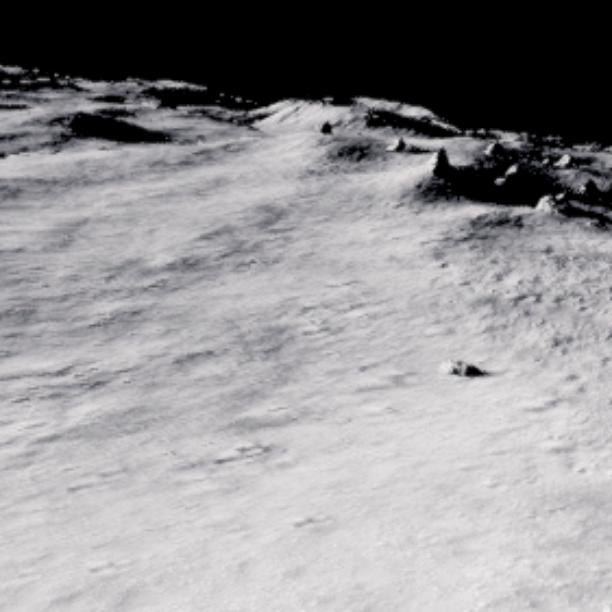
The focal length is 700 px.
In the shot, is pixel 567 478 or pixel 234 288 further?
pixel 234 288

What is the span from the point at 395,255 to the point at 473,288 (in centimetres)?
1016

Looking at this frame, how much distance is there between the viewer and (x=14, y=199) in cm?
7611

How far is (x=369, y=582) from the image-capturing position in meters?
12.3

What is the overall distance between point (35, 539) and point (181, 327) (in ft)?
76.1

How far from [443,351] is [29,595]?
23891mm

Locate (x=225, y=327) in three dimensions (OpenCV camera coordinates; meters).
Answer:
(-4.50, 1.26, 37.95)

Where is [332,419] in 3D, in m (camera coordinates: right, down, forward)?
(0.85, 3.97, 24.06)

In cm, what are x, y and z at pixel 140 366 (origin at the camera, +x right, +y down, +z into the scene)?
(-762, 284, 3143)

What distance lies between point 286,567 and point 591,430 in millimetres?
13005

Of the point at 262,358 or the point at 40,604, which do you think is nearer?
the point at 40,604

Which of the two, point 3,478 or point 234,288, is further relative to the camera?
point 234,288

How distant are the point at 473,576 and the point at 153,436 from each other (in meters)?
13.0

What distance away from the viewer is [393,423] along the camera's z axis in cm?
2342

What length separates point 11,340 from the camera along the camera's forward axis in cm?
3320

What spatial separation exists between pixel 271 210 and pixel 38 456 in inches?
2099

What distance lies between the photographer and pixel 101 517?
15993 millimetres

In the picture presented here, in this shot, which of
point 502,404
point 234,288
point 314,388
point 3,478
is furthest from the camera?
point 234,288

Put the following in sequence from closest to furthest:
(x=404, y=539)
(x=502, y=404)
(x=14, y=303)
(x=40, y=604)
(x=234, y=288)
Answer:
(x=40, y=604)
(x=404, y=539)
(x=502, y=404)
(x=14, y=303)
(x=234, y=288)

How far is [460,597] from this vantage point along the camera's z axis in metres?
11.5

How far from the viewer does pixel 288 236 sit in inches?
2348

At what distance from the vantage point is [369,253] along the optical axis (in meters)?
53.9

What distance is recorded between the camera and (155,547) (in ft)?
46.8
